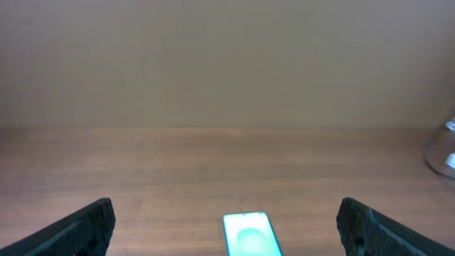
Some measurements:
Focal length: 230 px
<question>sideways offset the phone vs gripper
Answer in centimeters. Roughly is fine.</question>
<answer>right by 3</answer>
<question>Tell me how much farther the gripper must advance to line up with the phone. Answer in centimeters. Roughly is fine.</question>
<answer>14</answer>
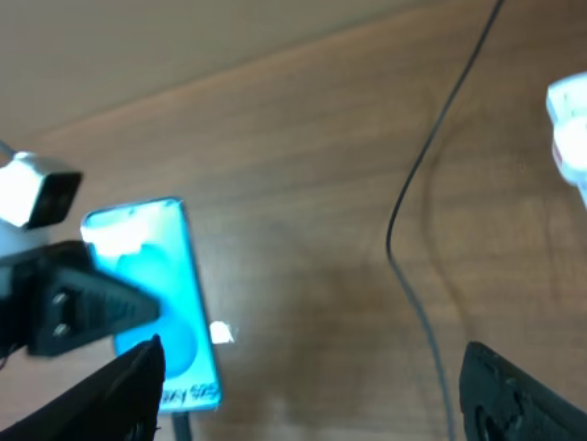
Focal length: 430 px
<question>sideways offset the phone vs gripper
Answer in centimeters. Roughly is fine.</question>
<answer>left by 12</answer>
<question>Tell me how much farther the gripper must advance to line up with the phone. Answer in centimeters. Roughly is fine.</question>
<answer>17</answer>
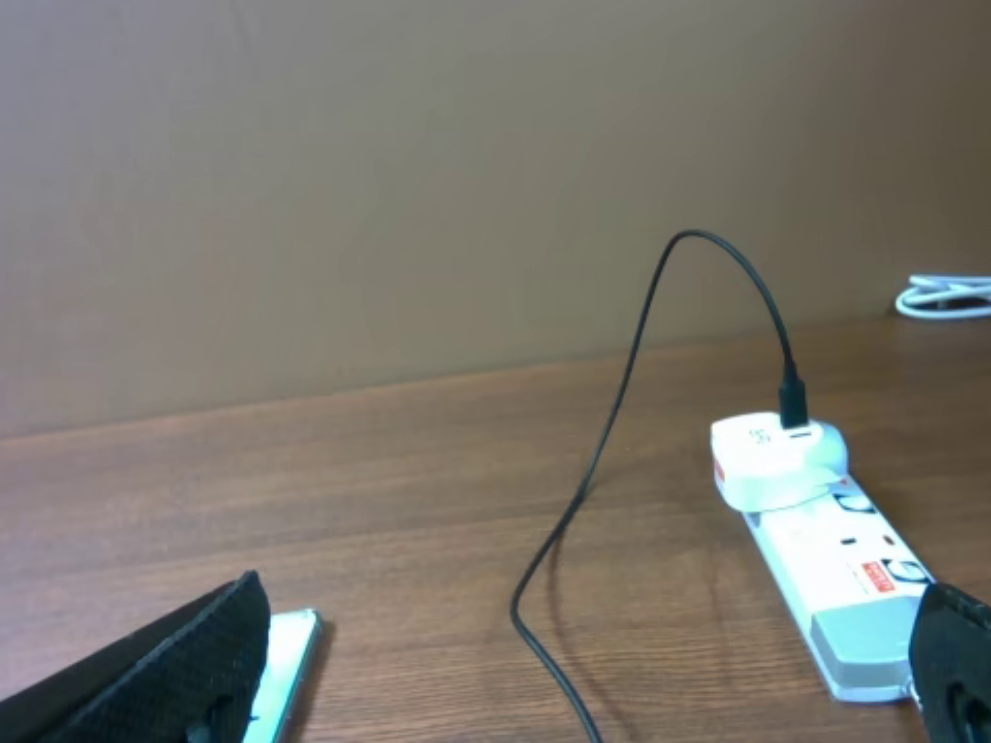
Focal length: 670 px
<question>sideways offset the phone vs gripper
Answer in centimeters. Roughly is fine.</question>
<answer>left by 16</answer>
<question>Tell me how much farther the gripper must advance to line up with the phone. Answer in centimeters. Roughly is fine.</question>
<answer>19</answer>
